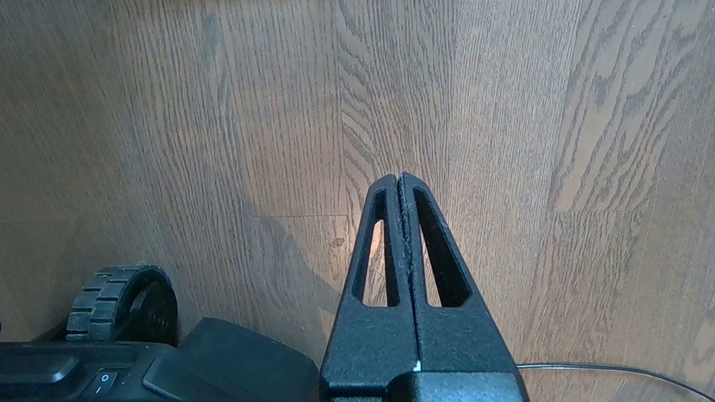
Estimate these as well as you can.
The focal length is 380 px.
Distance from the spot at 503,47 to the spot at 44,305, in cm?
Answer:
72.2 cm
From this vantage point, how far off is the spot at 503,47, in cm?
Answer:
39.6 cm
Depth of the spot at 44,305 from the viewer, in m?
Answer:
0.579 m
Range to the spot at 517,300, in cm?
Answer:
51.5 cm
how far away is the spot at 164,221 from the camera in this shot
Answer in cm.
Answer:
50.8 cm
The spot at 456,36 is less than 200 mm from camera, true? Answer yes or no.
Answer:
No
